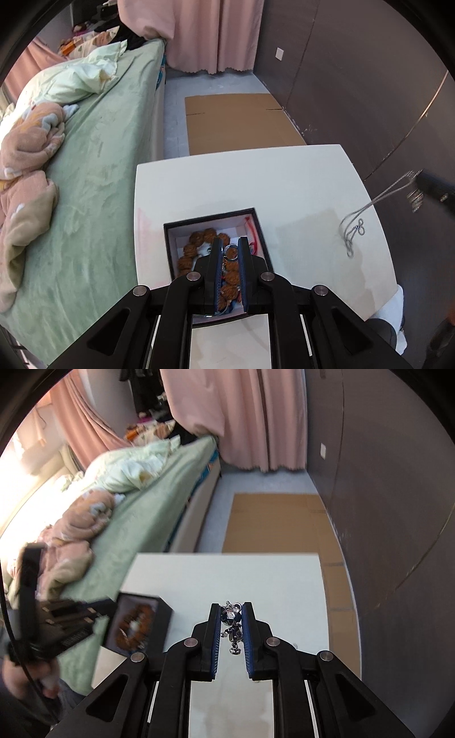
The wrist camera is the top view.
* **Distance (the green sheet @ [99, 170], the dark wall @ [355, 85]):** 925mm
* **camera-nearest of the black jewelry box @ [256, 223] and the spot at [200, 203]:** the black jewelry box @ [256, 223]
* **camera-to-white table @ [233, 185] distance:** 276mm
